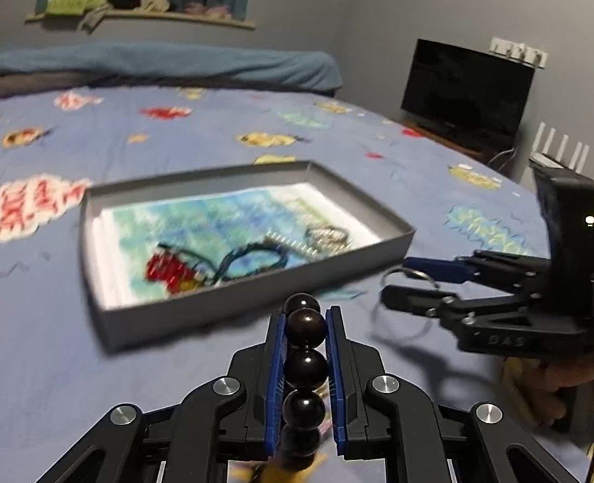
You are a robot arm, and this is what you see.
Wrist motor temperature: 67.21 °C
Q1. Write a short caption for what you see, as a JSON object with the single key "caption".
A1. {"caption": "Two grippers at work over a patterned bedspread, with a shallow tray of jewelry nearby"}

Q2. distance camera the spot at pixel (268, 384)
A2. 8.3 cm or so.

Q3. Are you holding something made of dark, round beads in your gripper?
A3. Yes, there is a string of dark, round beads between my gripper's jaws.

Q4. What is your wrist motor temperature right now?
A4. My wrist motor temperature is 67.21 °C.

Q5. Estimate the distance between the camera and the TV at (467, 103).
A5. Somewhere near 141.9 cm.

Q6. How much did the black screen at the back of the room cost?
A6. I can't tell from a photo.

